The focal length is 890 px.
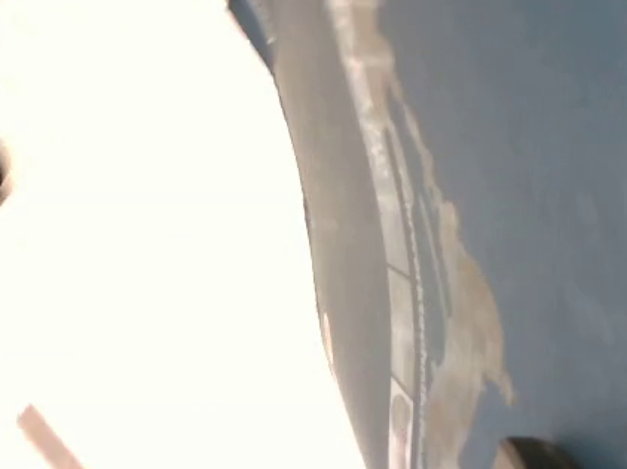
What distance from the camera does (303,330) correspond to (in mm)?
649

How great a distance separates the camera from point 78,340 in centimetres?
52.3

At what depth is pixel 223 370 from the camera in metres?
0.585

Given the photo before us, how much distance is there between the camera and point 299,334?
646 millimetres

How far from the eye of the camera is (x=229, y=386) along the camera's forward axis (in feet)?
1.908

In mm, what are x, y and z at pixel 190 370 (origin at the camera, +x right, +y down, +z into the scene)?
(-79, 88, 569)

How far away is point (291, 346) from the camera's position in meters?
0.636

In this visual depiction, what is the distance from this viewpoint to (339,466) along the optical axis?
0.603 metres

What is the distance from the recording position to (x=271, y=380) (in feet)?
1.988

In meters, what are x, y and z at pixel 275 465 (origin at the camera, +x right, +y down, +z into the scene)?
(-0.024, 0.149, 0.569)

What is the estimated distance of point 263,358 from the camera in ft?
2.015

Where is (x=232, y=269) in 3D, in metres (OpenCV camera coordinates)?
(-0.059, 0.025, 0.642)
